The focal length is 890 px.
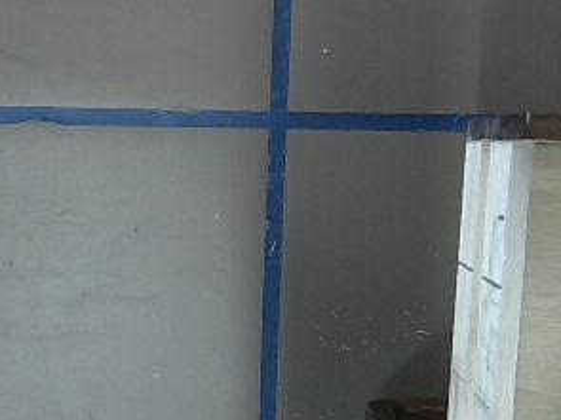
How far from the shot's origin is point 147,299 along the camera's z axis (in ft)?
1.65

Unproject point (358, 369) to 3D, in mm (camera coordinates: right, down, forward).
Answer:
(45, 93, 520)

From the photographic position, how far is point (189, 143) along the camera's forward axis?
0.49 metres

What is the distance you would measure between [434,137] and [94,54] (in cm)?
19.3

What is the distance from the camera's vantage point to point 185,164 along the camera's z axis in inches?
19.42

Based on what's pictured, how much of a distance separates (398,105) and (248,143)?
85 millimetres

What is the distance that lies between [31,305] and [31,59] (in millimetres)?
139

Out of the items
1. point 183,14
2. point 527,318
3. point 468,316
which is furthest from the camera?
point 183,14

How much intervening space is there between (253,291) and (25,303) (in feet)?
0.43

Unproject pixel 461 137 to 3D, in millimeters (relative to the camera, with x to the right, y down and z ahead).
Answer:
(100, -40, 503)

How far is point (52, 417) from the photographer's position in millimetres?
512

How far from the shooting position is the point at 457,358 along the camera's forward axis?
43.4 centimetres

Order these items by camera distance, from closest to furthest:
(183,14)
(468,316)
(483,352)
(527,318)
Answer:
(527,318) → (483,352) → (468,316) → (183,14)

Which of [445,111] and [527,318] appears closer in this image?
[527,318]

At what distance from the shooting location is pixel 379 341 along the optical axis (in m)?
0.52

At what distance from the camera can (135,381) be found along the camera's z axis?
51.2 centimetres

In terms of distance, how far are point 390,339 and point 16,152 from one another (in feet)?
0.78

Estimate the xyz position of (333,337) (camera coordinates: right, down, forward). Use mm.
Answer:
(30, 73, 515)

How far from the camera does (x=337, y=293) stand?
51.1 centimetres

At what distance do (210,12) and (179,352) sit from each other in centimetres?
19.3

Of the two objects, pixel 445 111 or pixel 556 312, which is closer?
pixel 556 312

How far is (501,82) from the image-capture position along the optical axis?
49.9 centimetres

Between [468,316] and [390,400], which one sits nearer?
[468,316]
